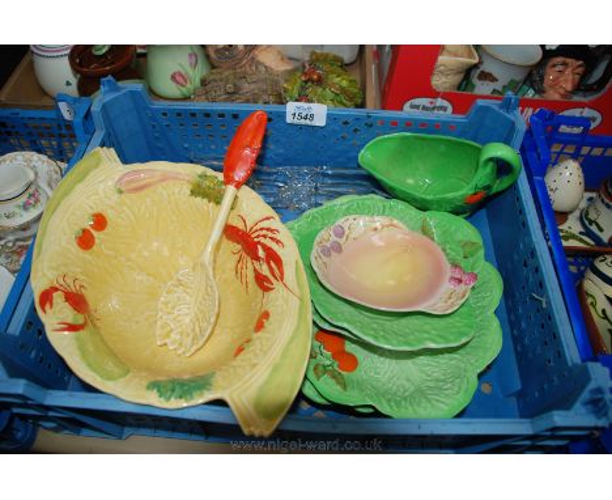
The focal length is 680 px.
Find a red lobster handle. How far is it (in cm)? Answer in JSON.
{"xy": [245, 149], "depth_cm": 63.7}
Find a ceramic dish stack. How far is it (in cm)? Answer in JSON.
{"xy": [400, 339], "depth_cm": 61.5}
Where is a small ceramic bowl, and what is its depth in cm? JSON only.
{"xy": [387, 266], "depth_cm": 67.1}
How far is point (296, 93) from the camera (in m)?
0.848
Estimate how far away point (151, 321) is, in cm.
63.9
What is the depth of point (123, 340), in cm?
61.9
